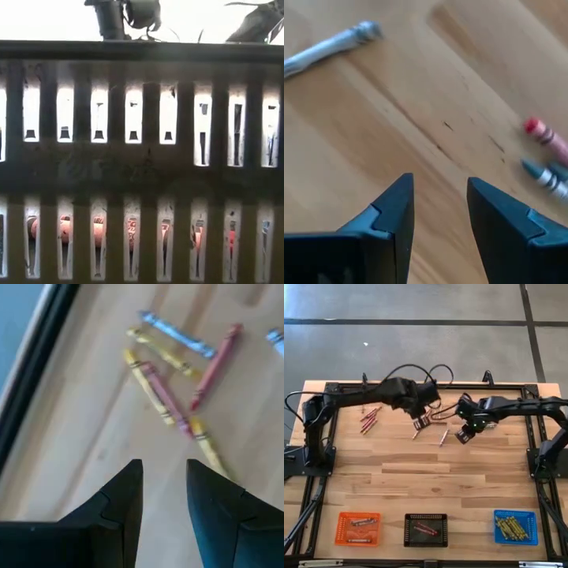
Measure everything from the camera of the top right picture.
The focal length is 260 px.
- the single grey crayon located at (309,54) depth along approach from fingertips: 5.6 cm.
- end effector lateral offset to the single grey crayon located at (309,54): 7.5 cm to the left.
